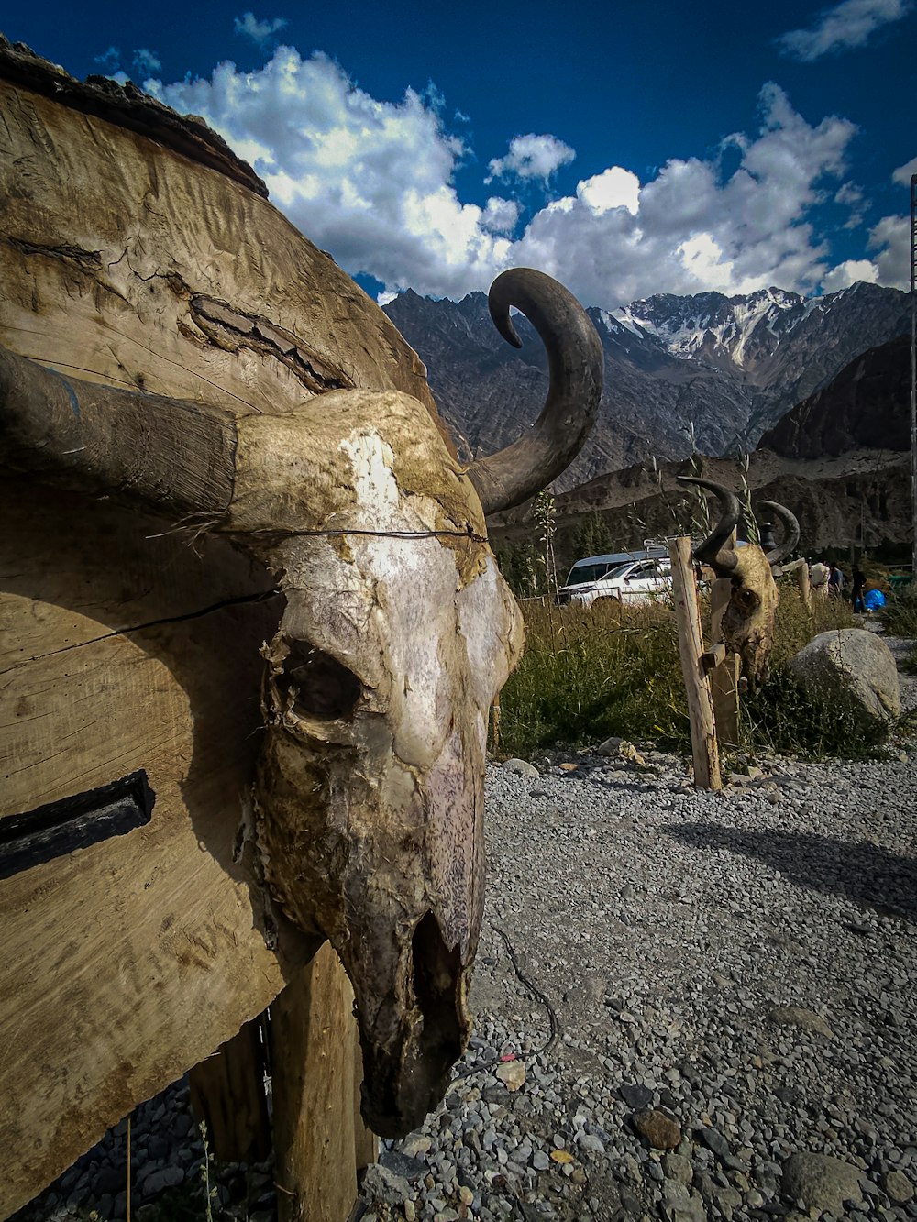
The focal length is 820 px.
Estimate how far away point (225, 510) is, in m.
0.879
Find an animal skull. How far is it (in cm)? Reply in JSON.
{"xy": [745, 580], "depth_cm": 345.3}
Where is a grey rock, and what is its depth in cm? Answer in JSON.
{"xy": [853, 675], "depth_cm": 377.6}
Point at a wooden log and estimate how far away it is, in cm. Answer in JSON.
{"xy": [693, 666], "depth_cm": 319.4}
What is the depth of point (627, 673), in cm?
420.6
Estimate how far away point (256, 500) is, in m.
0.891
